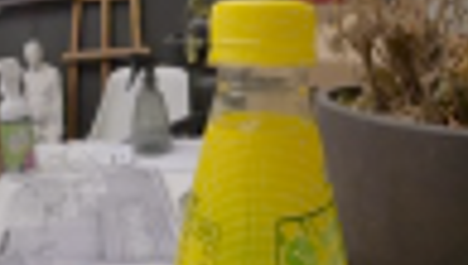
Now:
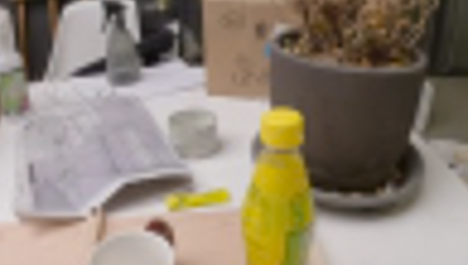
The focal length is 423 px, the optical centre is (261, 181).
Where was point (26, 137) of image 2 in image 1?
[17, 198]
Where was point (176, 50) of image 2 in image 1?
hidden
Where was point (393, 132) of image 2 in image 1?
out of view
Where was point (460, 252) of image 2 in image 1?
out of view
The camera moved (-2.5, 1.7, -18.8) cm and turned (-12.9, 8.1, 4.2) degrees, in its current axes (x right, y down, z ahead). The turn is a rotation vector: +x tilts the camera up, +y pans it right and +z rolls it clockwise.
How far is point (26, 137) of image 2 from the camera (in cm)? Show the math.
Same point in image 1: (17, 198)
Lens distortion: too large to triangulate
Depth by eye ≈ 72.3 cm
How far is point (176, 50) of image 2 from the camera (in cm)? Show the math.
Same point in image 1: hidden, so can't triangulate
Depth by eye ≈ 170.2 cm
